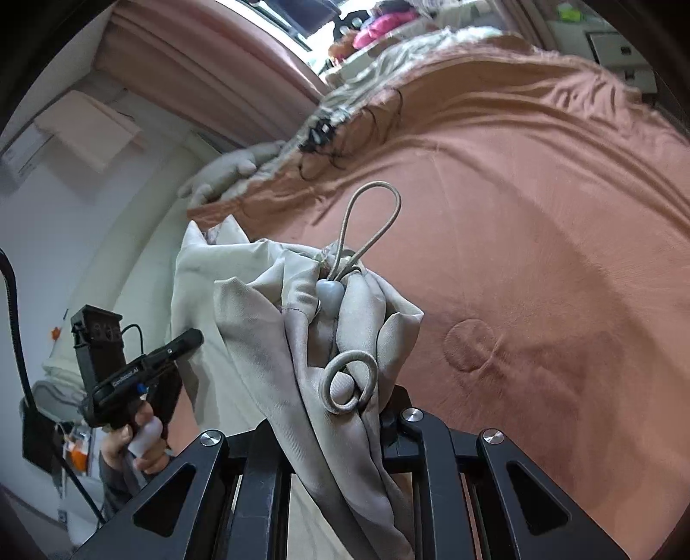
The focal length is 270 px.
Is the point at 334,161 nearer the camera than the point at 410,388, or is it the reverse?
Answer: the point at 410,388
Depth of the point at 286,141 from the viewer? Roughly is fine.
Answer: around 1361 mm
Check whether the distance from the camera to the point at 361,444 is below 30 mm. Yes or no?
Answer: no
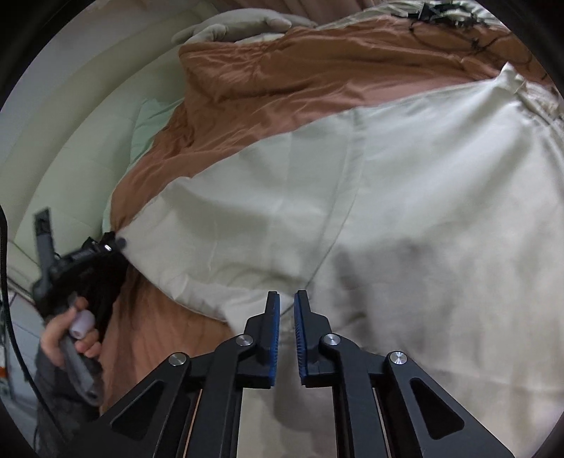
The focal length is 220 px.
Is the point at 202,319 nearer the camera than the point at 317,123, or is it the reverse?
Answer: the point at 202,319
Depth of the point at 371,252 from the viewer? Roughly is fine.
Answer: around 149 mm
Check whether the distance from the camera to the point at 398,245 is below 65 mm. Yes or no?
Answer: no
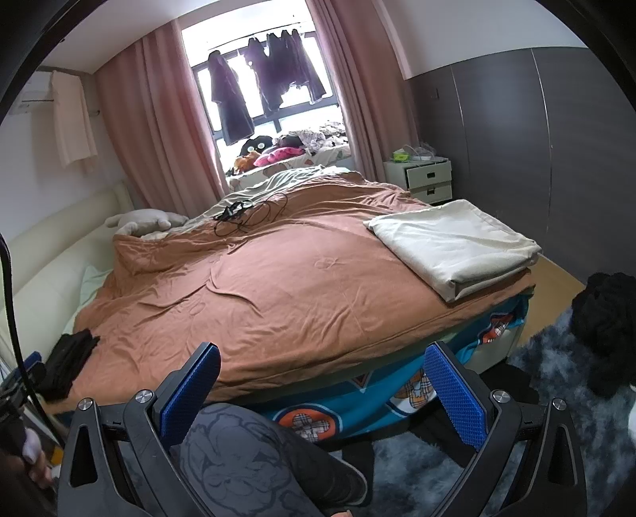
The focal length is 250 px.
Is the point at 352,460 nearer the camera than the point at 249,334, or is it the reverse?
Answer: the point at 249,334
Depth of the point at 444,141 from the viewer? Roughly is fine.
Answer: around 1530 mm
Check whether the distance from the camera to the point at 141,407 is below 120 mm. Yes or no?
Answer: yes
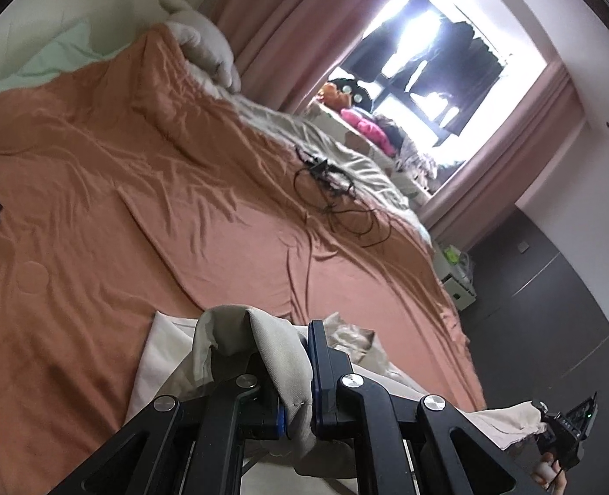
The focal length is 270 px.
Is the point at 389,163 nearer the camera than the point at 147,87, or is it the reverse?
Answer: the point at 147,87
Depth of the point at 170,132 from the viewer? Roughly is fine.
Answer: around 603 mm
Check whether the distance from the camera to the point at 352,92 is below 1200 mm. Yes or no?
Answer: no
